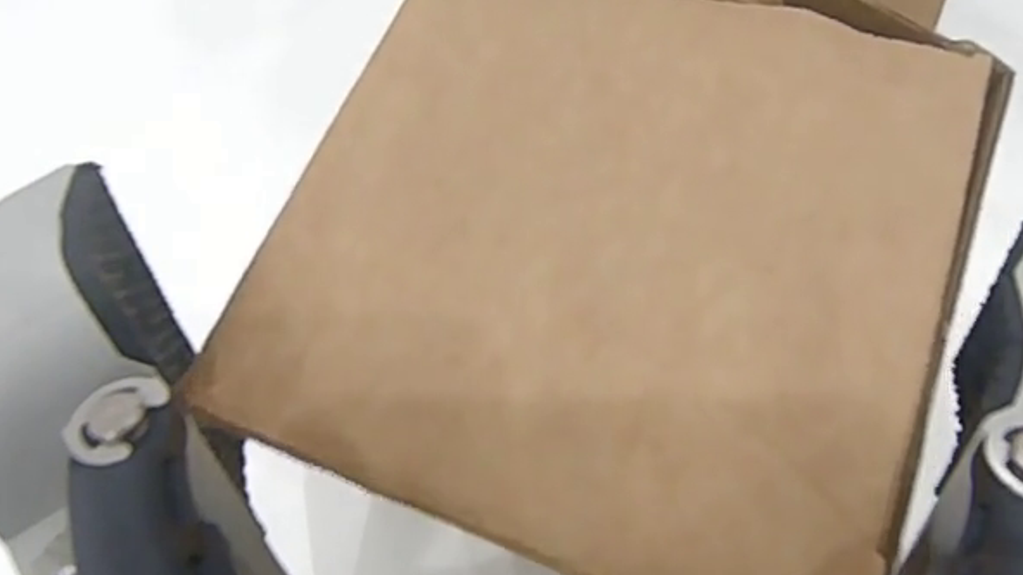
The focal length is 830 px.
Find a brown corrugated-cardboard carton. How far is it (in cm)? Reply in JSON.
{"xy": [609, 280], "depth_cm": 9.7}
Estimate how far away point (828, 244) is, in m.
0.099
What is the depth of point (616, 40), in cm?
11.4
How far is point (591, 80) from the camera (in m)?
0.112
